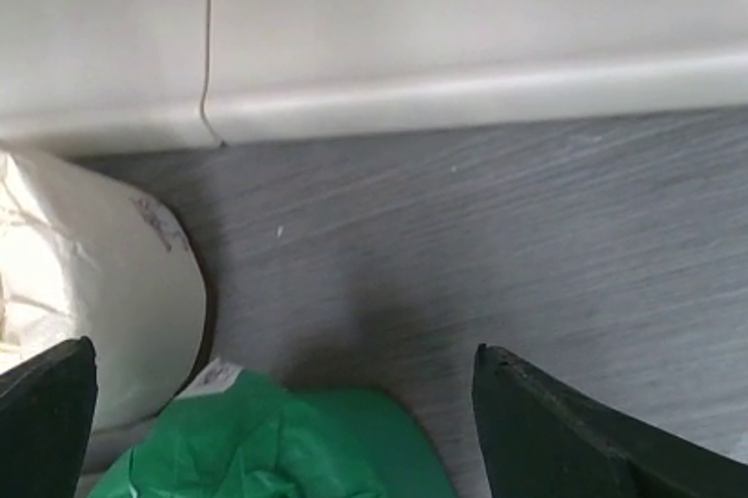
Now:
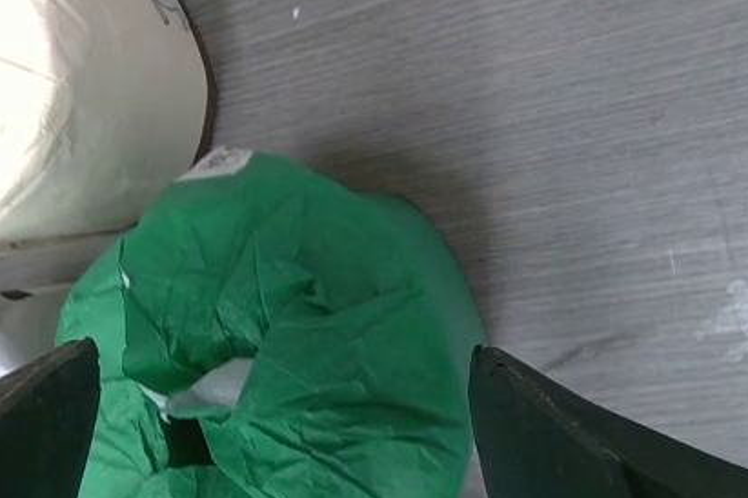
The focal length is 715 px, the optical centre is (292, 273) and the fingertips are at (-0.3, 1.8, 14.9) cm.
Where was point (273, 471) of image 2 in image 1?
out of view
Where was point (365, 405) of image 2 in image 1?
out of view
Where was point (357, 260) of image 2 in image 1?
[326, 468]
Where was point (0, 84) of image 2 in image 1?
[32, 324]
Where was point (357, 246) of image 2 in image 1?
[326, 455]
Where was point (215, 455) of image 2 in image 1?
out of view
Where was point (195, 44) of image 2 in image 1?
[195, 261]
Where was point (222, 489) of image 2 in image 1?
out of view
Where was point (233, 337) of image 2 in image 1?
out of view
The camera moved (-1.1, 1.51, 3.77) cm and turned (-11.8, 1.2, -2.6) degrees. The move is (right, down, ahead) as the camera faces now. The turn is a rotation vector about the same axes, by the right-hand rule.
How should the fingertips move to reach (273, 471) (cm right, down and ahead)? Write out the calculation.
Match in image 1: out of view, so can't triangulate
Depth ≈ 15.9 cm
Right of the camera = (x - centre x) · depth / focal length = (273 - 292) · 15.9 / 715 = -0.4 cm
Down from the camera = (y - centre y) · depth / focal length = (471 - 273) · 15.9 / 715 = 4.4 cm
From the fingertips = (right, down, depth) - fingertips = (-0.4, 4.4, 15.9) - (-0.3, 1.8, 14.9) = (-0.1, 2.6, 1.0) cm
Would the fingertips close on that exact spot? no
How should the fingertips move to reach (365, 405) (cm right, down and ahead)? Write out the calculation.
Match in image 1: out of view, so can't triangulate
Depth ≈ 15.6 cm
Right of the camera = (x - centre x) · depth / focal length = (365 - 292) · 15.6 / 715 = 1.6 cm
Down from the camera = (y - centre y) · depth / focal length = (405 - 273) · 15.6 / 715 = 2.9 cm
From the fingertips = (right, down, depth) - fingertips = (1.6, 2.9, 15.6) - (-0.3, 1.8, 14.9) = (1.9, 1.1, 0.7) cm
Would the fingertips close on that exact spot? maybe
